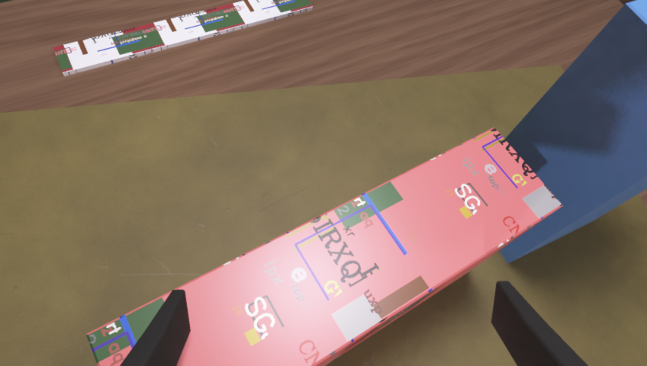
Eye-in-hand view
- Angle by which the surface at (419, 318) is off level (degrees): 0
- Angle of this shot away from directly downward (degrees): 30
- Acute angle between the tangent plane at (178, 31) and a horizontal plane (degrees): 0
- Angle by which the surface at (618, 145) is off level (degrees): 90
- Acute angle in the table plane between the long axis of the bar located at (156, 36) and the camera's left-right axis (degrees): 29
